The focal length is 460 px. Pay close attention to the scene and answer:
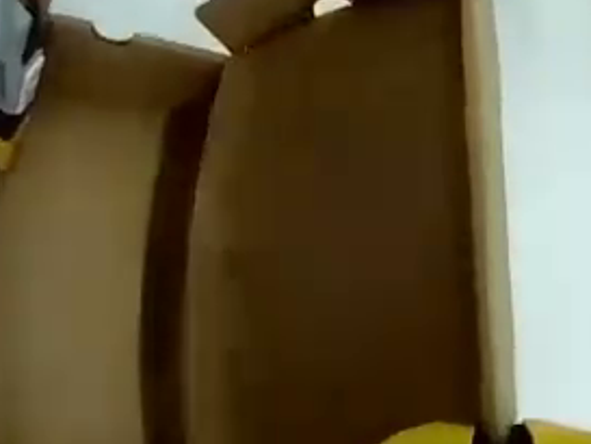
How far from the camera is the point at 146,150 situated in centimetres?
31.2

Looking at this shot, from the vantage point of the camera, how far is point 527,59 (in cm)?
56.9

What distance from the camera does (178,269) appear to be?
303 mm

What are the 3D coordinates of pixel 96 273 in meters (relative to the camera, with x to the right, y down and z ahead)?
(-0.138, 0.033, 0.285)

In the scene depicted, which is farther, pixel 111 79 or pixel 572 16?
pixel 572 16

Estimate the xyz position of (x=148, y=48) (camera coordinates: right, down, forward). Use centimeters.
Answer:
(-9.8, -9.9, 25.6)

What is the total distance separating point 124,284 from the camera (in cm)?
29.2

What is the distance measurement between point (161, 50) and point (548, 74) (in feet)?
1.90

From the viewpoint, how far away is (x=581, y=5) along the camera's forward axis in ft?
2.34

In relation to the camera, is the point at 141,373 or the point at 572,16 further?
the point at 572,16

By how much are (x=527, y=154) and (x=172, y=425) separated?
50.0cm

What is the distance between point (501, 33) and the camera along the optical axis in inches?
21.69

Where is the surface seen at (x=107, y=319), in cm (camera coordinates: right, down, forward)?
(-13.1, 6.1, 28.3)

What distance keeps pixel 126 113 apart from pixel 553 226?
50.1cm

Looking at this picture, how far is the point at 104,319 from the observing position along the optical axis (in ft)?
0.93

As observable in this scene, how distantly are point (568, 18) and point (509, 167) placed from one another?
423 mm

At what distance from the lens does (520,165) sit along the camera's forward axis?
50.9 cm

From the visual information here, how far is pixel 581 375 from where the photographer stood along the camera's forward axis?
0.48m

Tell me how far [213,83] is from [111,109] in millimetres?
78

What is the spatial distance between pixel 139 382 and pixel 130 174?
0.440 feet
